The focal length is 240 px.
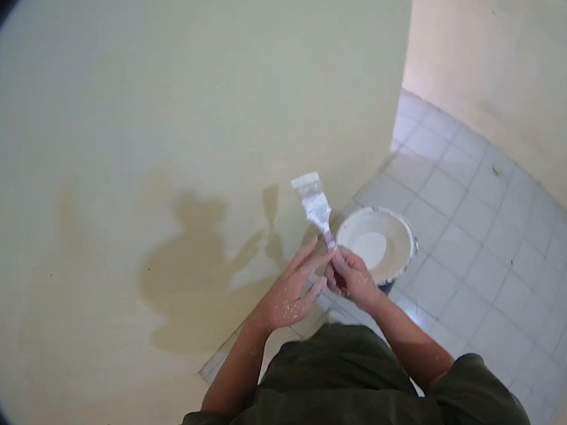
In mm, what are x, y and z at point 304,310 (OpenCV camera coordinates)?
(30, 155, 361)

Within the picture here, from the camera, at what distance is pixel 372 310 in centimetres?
39.9

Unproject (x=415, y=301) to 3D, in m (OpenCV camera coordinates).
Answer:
(0.800, 0.555, 1.263)

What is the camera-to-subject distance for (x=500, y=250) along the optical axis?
3.698ft

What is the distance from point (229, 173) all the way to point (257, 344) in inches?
18.37

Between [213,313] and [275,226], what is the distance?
1.454ft

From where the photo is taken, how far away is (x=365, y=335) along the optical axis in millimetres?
515

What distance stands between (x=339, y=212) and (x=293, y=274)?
1.22 m

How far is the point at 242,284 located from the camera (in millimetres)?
1015

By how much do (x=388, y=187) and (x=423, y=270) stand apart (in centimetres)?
63.4

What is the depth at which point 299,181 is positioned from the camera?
1.623 feet

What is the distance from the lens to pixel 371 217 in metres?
0.91

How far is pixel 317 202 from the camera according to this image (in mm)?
480

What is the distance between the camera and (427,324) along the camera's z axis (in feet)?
3.91

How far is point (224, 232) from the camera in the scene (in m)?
0.75

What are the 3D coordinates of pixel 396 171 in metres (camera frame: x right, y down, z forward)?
(0.815, -0.303, 1.616)

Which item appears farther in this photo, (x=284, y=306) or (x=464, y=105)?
(x=464, y=105)

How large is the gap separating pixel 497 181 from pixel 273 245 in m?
1.72

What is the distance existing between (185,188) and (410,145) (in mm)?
1672
